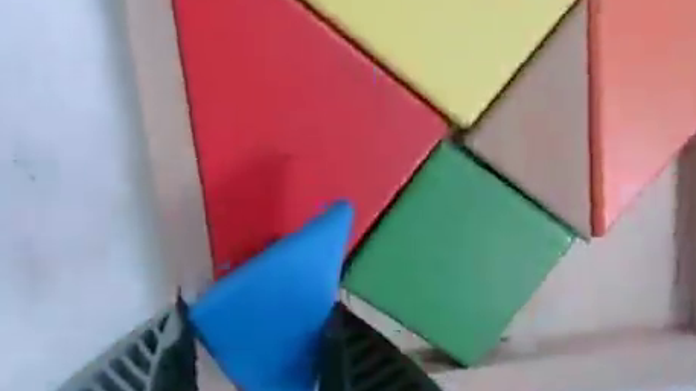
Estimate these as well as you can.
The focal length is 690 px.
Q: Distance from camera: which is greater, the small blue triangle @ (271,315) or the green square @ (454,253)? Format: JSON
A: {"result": "green square"}
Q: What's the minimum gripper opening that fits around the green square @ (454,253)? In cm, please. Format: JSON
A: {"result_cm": 3.5}
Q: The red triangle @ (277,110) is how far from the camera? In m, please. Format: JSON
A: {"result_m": 0.131}
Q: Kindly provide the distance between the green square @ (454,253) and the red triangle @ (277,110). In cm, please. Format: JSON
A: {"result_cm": 4.6}
